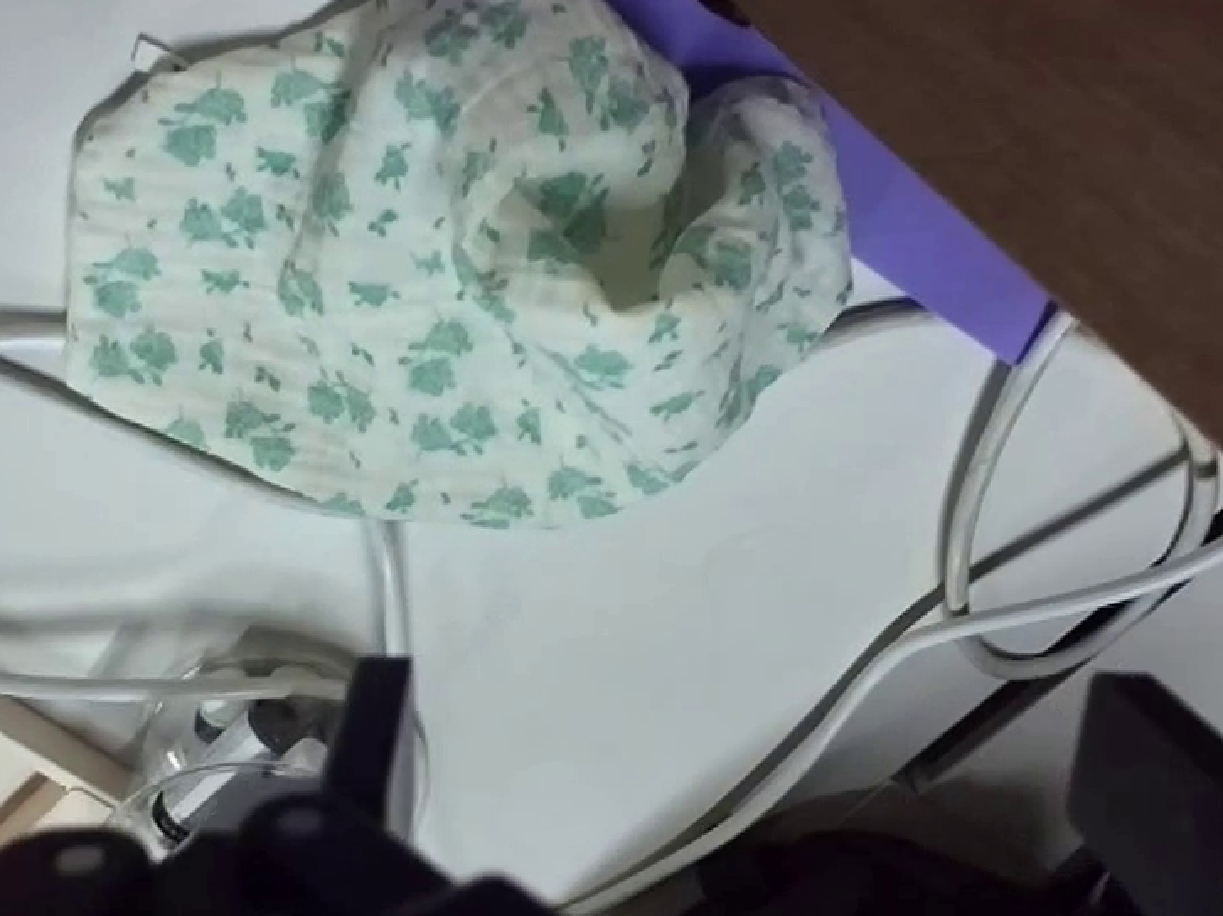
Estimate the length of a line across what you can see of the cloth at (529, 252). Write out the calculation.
Physical span ≈ 24.1 cm
Opposite edges: (68, 252), (848, 252)
Span in the image = 848 - 68 = 780 px
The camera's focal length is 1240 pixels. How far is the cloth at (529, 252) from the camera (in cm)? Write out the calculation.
Distance from the camera = focal length · physical span / span in the image = 1240 · 24.1 / 780 = 38.3 cm
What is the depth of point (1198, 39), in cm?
23.2
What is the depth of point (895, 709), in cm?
53.6
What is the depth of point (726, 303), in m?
0.304
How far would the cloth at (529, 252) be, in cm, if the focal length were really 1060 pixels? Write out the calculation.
Distance from the camera = focal length · physical span / span in the image = 1060 · 24.1 / 780 = 32.8 cm
